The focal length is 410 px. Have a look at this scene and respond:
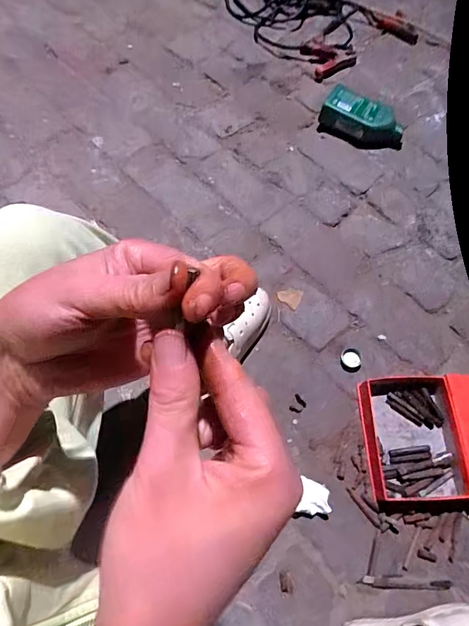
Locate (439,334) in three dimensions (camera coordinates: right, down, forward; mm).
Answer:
(428, 45, 858)

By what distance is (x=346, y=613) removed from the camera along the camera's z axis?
639mm

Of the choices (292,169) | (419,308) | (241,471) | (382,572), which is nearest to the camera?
(241,471)

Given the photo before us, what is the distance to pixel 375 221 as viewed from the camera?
982mm

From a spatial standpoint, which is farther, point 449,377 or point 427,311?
point 427,311

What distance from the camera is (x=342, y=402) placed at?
78.3 centimetres

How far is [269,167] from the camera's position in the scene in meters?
1.03

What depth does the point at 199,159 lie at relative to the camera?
103.1cm

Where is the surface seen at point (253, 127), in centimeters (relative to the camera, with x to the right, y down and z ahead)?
(5.0, -50.0, 110.4)

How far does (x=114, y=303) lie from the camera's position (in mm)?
175

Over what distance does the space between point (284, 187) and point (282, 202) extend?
0.165 ft

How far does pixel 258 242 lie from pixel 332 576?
0.66 metres

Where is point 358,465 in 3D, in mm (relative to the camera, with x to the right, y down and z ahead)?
(223, 274, 735)

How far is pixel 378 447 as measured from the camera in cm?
74.7

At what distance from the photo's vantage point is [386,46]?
4.054ft

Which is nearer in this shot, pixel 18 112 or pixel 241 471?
pixel 241 471

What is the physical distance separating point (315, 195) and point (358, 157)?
0.18 meters

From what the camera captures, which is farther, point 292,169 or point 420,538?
point 292,169

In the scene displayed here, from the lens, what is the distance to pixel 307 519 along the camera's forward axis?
696 millimetres

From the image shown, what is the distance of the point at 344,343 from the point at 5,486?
2.295 feet

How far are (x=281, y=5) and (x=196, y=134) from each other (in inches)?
25.54

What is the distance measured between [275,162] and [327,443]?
0.69 metres

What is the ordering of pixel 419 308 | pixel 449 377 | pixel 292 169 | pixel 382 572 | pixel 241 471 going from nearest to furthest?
pixel 241 471 → pixel 382 572 → pixel 449 377 → pixel 419 308 → pixel 292 169
